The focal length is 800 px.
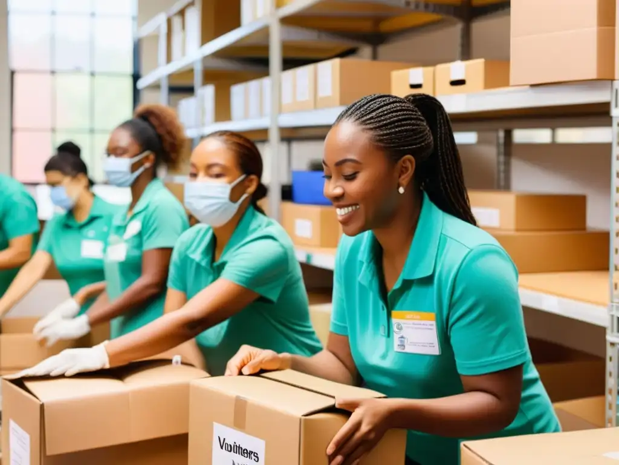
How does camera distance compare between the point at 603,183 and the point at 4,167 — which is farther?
the point at 4,167

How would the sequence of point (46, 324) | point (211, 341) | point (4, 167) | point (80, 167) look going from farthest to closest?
point (4, 167), point (80, 167), point (46, 324), point (211, 341)

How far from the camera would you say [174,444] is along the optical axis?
5.27ft

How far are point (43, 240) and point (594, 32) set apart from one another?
2.36 metres

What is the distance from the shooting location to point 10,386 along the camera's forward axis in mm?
1559

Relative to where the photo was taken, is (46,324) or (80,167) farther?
(80,167)

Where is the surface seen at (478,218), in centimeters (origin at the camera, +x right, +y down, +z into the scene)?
(51, -4, 243)

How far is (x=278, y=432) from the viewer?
3.90 ft

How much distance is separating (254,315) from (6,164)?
175 inches

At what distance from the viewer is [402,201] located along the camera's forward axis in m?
1.45

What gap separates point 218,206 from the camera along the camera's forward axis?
84.9 inches

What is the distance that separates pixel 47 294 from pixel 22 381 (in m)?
4.56

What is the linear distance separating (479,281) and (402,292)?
0.59 feet

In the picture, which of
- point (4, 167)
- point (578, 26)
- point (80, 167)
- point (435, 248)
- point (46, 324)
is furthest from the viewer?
point (4, 167)

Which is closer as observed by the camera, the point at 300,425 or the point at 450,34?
the point at 300,425

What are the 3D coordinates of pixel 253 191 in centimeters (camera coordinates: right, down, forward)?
(-15, -11, 220)

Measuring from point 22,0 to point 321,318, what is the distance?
441 centimetres

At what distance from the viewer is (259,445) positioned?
1222mm

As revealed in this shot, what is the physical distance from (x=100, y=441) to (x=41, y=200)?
4.84m

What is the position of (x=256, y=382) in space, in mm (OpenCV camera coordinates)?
(-92, 257, 1369)

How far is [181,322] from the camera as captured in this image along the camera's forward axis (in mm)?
1857

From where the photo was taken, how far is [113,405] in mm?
1519

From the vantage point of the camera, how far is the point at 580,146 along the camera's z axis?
292cm
